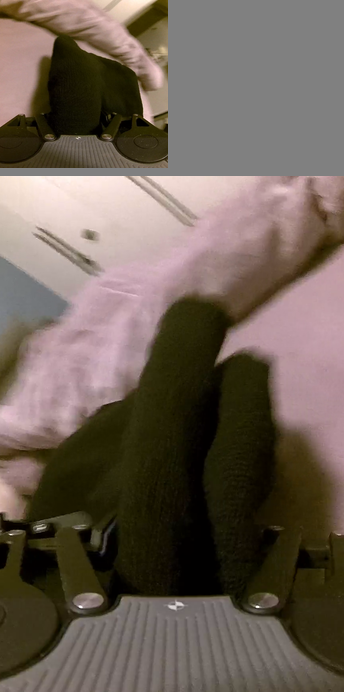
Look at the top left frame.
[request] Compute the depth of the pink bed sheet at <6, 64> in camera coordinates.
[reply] Roughly 16.9 centimeters
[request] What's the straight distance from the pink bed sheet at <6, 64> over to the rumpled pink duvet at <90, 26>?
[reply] Roughly 33.2 centimeters
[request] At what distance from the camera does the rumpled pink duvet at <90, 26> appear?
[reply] Roughly 34.5 centimeters
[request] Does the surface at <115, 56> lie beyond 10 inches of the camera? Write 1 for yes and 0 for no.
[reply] 1
